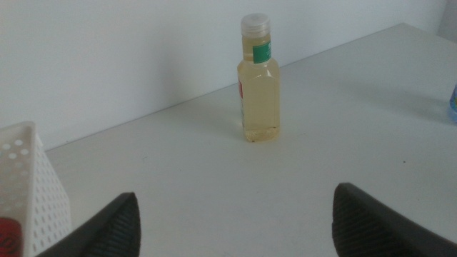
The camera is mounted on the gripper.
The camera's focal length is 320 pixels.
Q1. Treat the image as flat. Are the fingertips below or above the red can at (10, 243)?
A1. Above

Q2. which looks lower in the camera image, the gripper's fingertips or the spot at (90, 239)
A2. The spot at (90, 239)

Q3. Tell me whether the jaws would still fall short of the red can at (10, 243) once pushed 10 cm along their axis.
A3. Yes

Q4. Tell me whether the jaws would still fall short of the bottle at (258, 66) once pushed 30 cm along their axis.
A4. Yes

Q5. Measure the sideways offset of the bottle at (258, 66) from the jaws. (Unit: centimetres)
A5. 3.9 cm to the right

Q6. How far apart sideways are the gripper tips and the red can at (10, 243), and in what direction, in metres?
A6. 0.275 m to the left

